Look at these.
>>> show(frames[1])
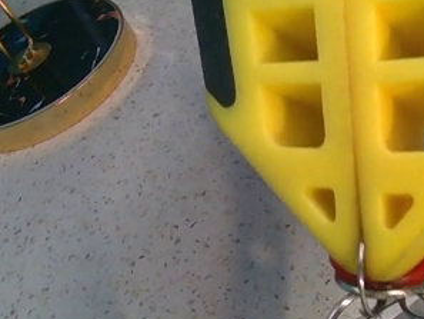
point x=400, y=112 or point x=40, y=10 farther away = point x=40, y=10
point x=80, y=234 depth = 0.33 m
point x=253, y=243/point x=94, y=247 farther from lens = point x=94, y=247
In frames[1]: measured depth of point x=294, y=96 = 0.09 m
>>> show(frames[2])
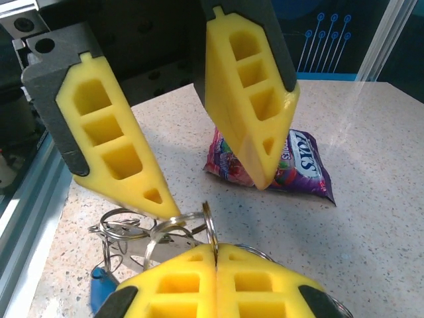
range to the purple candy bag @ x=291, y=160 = 0.32 m
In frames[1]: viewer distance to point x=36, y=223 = 0.35 m
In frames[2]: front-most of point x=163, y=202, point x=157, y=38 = point x=163, y=202
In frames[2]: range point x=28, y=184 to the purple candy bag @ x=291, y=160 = 0.31 m
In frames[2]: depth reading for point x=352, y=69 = 0.73 m
